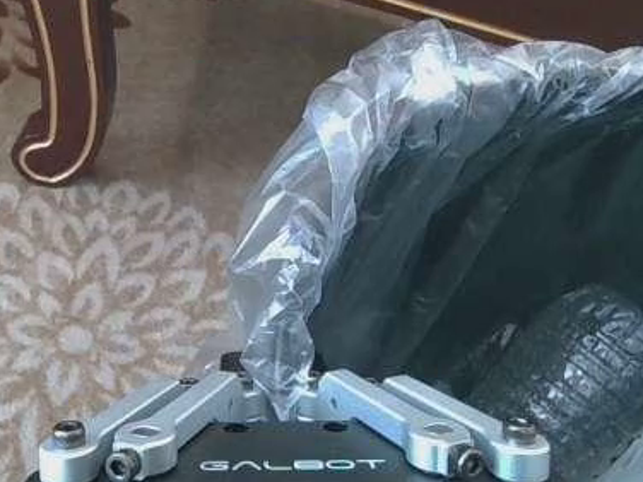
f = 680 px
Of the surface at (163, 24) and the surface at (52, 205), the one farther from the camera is the surface at (163, 24).
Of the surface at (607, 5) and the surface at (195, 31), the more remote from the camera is the surface at (195, 31).
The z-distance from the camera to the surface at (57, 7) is 57 cm.
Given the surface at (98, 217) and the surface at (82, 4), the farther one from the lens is the surface at (98, 217).
